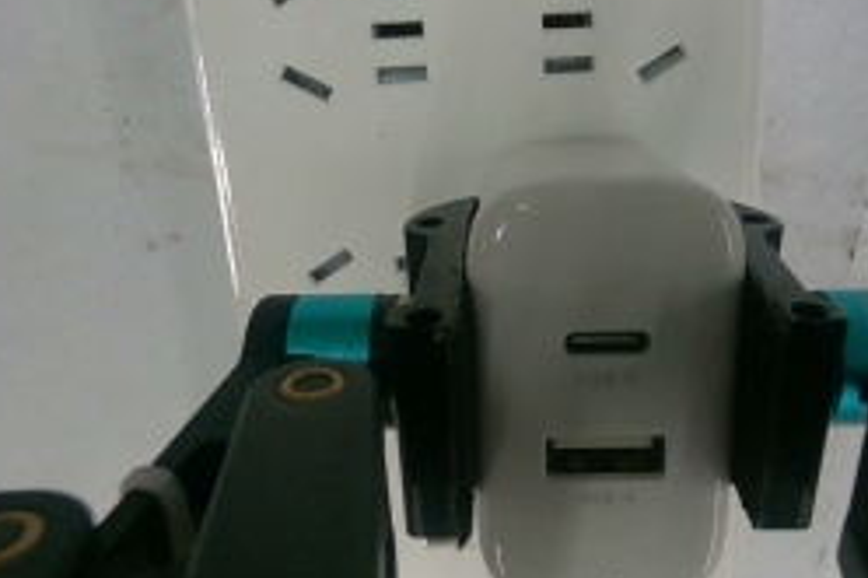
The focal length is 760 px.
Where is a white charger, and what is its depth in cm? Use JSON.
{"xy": [600, 390], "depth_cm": 9.2}
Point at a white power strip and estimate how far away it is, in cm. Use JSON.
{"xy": [467, 47], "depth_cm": 11.4}
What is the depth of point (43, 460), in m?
0.160
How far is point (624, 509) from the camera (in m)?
0.098
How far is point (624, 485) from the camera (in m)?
0.097
